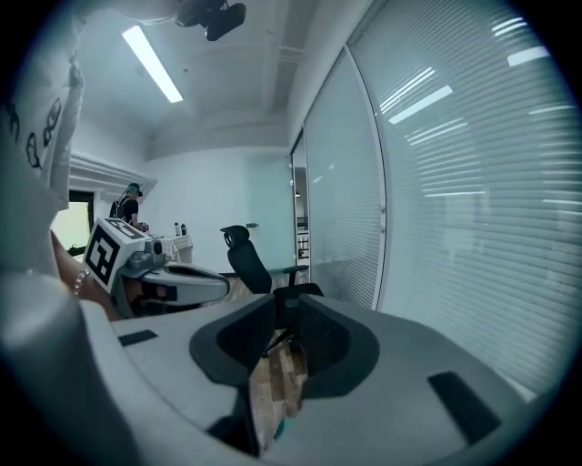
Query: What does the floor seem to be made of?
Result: It seems to be made of wood or wood-look planks.
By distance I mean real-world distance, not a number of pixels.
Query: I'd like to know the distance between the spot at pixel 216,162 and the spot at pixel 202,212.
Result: 3.1 ft
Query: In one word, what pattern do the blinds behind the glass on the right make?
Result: Stripes
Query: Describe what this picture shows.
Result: A fisheye view past a gripper's jaws shows a white office-like room with a dark swivel chair, a glass partition on the right, another gripper with a black-and-white marker on the left, and a person in a cap in the background.
